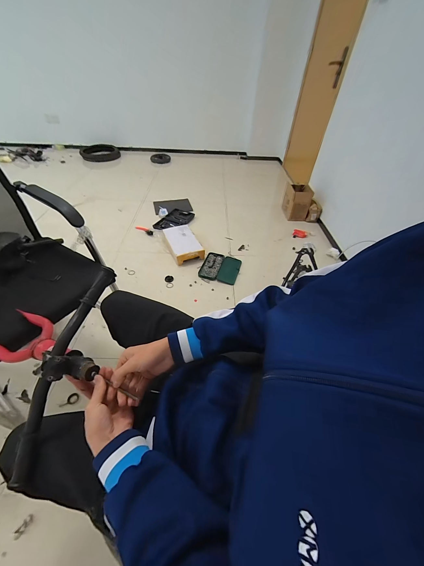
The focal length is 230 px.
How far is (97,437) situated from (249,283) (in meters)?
1.17

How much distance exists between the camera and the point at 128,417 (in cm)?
39.2

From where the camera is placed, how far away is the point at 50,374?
1.282ft

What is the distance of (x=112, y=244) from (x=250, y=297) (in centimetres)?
146.8

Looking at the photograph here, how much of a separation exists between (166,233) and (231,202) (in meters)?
0.81

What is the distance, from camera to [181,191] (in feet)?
7.46

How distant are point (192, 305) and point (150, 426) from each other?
0.92 meters

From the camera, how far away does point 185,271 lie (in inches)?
58.46

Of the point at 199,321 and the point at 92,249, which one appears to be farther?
the point at 92,249

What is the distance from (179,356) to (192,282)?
1001 millimetres

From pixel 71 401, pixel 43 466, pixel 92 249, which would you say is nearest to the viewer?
pixel 43 466

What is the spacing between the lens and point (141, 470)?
30.1 centimetres

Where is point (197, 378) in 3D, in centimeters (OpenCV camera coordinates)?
(-2.7, 18.0, 42.7)

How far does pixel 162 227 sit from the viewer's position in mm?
1757

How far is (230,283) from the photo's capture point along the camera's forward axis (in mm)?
1406

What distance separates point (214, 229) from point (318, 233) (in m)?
0.83

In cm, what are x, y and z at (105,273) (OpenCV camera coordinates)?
(-22.7, -2.1, 48.1)

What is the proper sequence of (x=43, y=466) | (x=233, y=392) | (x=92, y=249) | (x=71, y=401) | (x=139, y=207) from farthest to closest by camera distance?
(x=139, y=207) > (x=71, y=401) > (x=92, y=249) > (x=43, y=466) > (x=233, y=392)

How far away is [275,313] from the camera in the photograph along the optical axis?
0.31 meters

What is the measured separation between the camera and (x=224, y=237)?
1.76 m

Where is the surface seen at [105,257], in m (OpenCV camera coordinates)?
(-0.729, -0.174, 1.542)

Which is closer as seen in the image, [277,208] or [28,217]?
[28,217]
